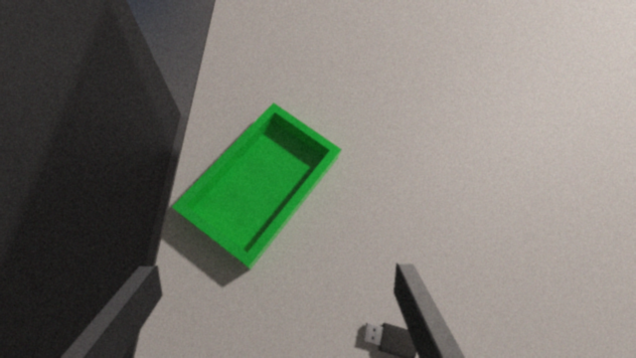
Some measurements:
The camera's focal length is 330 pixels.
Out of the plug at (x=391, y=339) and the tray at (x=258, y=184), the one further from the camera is the tray.
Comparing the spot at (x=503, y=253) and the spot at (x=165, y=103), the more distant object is the spot at (x=165, y=103).
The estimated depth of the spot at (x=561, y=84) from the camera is 0.350 meters.
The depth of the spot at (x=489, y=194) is 0.290 meters.
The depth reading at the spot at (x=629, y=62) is 0.376 meters.
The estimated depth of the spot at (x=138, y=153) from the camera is 0.936 meters.
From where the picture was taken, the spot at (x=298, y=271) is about 0.246 meters away.
